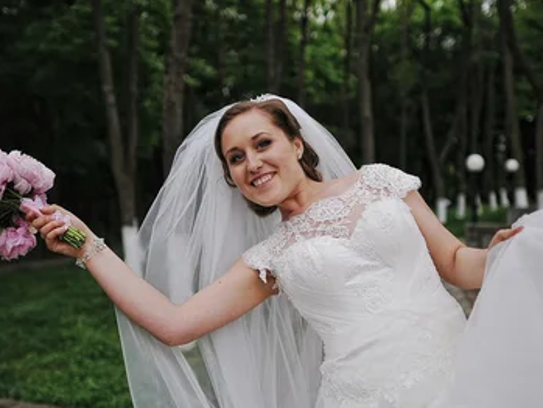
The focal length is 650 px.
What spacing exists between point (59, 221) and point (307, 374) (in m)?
1.21

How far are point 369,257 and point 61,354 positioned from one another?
21.0 ft

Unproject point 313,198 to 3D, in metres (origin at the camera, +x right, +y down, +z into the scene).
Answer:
(0.17, -0.02, 2.68)

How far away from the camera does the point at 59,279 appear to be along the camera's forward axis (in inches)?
605

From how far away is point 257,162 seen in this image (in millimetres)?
2513

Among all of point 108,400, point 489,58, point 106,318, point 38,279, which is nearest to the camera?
point 108,400

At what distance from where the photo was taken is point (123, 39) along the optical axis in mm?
16190

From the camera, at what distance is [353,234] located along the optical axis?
96.9 inches

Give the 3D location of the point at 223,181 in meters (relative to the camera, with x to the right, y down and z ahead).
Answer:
(-0.21, -0.10, 2.88)

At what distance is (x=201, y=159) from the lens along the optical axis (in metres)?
2.93

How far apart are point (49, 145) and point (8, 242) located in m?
19.8

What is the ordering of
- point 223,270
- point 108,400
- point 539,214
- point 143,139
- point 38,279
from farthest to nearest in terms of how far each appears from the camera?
point 143,139 > point 38,279 > point 108,400 > point 223,270 > point 539,214

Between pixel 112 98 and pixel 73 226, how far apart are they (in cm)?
1092

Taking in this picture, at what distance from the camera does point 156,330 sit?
2.50 meters

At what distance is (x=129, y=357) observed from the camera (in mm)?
2651

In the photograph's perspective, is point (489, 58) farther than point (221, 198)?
Yes

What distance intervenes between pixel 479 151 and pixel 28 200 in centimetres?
3648

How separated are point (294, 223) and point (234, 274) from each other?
0.32 m

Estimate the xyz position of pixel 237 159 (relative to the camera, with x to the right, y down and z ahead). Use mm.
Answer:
(-135, -174, 2563)

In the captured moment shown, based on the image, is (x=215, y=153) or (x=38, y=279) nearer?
(x=215, y=153)

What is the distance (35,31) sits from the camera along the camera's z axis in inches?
621

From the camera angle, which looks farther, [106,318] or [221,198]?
[106,318]

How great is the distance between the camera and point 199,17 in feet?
62.0
